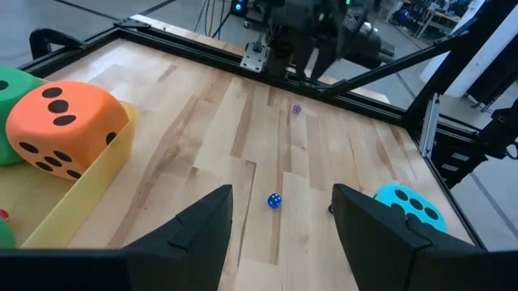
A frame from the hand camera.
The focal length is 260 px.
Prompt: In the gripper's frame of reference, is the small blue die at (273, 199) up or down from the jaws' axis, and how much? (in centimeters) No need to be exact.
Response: 13 down

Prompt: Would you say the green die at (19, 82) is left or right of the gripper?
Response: left

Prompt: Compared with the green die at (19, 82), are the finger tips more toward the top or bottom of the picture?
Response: bottom

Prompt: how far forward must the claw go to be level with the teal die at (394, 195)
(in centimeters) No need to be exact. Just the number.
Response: 18

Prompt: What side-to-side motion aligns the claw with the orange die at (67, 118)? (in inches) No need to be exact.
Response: 8 to the left

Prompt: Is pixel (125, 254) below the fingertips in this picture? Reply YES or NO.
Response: YES

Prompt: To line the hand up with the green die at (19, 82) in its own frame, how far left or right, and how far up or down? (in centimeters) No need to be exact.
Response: 27 to the left, 3 up

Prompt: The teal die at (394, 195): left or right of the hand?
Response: right

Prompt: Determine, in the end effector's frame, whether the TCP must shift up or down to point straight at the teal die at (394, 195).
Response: down

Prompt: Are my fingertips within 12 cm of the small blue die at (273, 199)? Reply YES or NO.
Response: NO

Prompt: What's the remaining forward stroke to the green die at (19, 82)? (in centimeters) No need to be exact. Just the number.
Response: 18

